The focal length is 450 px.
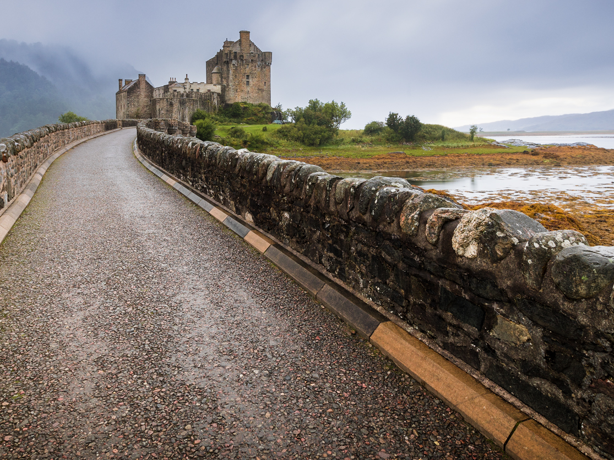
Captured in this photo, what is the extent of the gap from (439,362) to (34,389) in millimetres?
2980

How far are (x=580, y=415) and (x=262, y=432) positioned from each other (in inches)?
72.0

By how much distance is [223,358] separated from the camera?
3.68m

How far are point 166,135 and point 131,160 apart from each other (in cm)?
439

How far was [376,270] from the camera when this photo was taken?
440cm

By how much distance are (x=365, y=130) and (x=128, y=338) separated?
58338 millimetres

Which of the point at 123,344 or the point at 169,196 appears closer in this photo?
the point at 123,344

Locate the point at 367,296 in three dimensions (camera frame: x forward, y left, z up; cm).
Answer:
(458, -59, -67)

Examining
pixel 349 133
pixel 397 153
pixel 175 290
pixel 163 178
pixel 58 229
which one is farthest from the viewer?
pixel 349 133

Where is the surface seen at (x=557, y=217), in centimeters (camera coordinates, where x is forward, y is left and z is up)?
(996, -528, 28)

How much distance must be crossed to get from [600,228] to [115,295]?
376 inches

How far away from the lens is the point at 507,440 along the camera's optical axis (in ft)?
9.14

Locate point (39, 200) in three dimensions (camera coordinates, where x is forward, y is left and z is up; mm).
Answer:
(9907, 6210, 698)

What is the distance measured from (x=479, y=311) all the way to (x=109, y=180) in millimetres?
12007

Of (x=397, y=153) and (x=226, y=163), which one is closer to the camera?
(x=226, y=163)

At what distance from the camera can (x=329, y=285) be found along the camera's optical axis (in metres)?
4.94

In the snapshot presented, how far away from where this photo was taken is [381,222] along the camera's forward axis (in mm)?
4180

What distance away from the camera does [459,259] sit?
3.34 meters

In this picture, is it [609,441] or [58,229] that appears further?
[58,229]

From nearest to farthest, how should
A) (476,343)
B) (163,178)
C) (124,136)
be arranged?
(476,343)
(163,178)
(124,136)

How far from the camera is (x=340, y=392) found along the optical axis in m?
3.29

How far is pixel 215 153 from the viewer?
8.99 metres

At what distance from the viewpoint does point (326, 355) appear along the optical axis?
12.4ft
